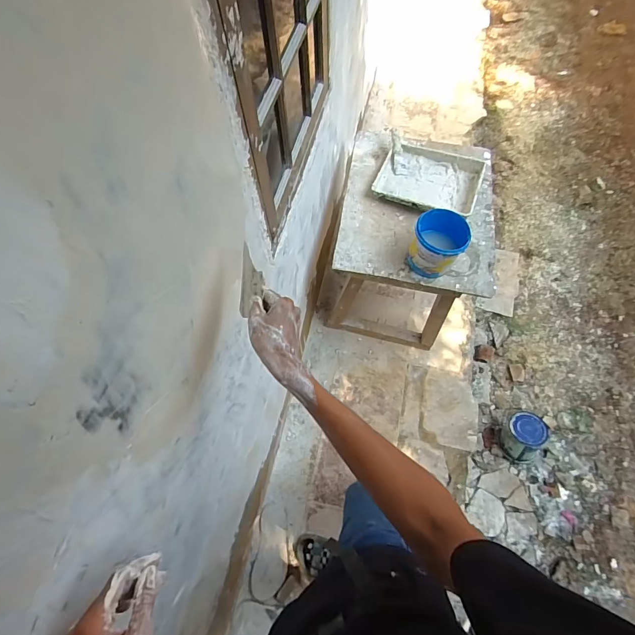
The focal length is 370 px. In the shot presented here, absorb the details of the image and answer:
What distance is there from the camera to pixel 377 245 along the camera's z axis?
1.24m

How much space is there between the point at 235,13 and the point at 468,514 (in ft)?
5.77

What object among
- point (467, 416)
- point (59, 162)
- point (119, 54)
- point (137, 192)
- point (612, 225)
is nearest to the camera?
point (59, 162)

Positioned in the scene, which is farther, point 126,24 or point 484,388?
point 484,388

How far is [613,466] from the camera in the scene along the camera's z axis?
1619 mm

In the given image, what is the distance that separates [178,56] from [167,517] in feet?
2.13

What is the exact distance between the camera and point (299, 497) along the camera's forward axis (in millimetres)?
1424

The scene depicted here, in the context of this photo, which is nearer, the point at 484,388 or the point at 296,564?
the point at 296,564

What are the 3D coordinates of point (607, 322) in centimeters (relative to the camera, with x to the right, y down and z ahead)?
(152.9, 2.6, 188.9)

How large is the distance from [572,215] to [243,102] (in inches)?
91.16

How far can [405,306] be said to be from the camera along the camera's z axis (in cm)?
172.7

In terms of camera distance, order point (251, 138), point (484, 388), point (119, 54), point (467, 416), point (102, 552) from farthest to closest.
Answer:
point (484, 388), point (467, 416), point (251, 138), point (102, 552), point (119, 54)

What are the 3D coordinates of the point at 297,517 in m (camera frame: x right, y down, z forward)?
(-0.071, 0.732, 1.395)

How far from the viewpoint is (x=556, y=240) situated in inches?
82.88

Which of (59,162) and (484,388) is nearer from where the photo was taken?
(59,162)

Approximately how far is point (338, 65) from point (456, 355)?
122.7cm

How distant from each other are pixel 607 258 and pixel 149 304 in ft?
8.07

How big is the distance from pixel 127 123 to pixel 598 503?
6.762 feet

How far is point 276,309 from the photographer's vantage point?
488mm

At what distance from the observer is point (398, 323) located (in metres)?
1.72

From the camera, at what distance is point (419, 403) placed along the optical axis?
60.88 inches

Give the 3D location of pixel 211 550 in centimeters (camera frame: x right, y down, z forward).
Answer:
(-24.5, 54.1, 90.0)

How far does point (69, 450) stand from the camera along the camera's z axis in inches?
14.42
